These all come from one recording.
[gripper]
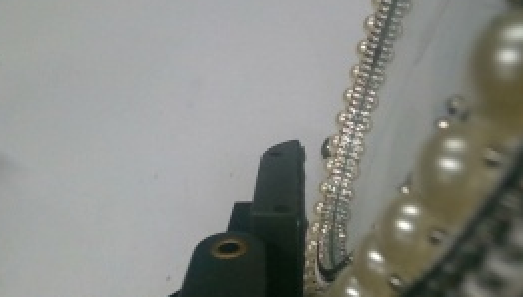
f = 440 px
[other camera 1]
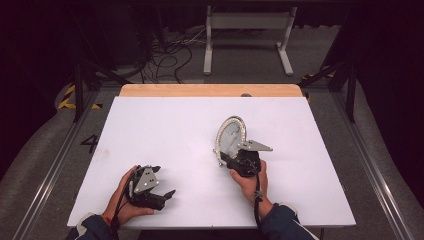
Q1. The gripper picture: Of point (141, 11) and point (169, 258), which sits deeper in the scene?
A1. point (141, 11)

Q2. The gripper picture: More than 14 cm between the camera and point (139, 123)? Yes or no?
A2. yes

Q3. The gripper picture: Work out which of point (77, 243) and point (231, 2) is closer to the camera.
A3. point (77, 243)

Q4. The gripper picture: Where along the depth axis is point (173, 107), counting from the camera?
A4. about 22.3 cm

